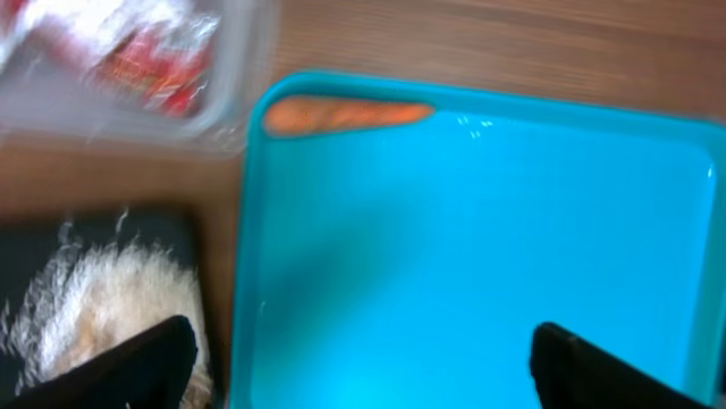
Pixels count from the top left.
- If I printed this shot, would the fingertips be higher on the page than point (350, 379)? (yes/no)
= yes
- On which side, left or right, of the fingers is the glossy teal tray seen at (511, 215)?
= right
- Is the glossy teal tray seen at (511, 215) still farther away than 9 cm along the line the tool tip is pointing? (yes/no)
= yes
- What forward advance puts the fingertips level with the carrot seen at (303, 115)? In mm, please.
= 186
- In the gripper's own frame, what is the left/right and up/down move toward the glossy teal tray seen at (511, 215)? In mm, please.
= 122 to the right, then 69 down
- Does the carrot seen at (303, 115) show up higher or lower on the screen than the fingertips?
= higher
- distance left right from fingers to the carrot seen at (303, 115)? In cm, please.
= 4.2 to the left
